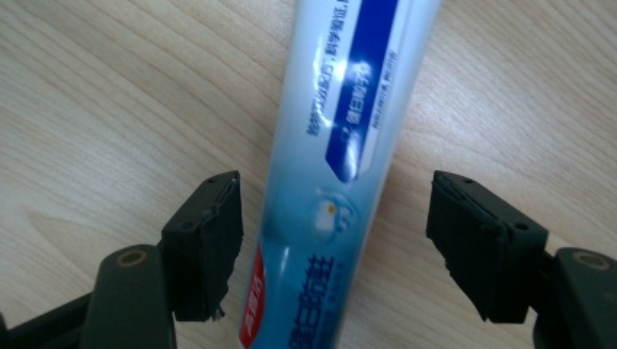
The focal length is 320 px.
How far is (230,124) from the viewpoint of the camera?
0.128m

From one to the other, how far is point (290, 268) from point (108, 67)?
10.7 cm

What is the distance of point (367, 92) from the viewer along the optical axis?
0.314ft

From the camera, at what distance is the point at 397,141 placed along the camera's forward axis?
0.412 feet

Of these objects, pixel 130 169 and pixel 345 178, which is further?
pixel 130 169

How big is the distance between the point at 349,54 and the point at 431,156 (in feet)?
0.183

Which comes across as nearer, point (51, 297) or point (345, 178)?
point (345, 178)

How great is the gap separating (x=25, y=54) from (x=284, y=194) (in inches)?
4.81

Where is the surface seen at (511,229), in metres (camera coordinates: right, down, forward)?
(0.042, 0.011, 0.065)

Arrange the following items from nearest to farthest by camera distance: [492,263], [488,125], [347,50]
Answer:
[492,263] → [347,50] → [488,125]

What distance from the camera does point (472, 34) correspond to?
0.118 meters

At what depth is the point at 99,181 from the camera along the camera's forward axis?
0.134 metres

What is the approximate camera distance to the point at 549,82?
119 mm

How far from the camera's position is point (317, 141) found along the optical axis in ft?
0.320

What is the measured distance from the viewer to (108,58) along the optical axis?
0.412 ft

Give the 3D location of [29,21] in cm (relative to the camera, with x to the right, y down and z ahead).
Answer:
(-11.0, -6.1, 12.5)

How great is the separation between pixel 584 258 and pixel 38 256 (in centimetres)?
19.5

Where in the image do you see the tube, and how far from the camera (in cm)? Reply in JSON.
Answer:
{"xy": [342, 144], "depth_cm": 9.6}
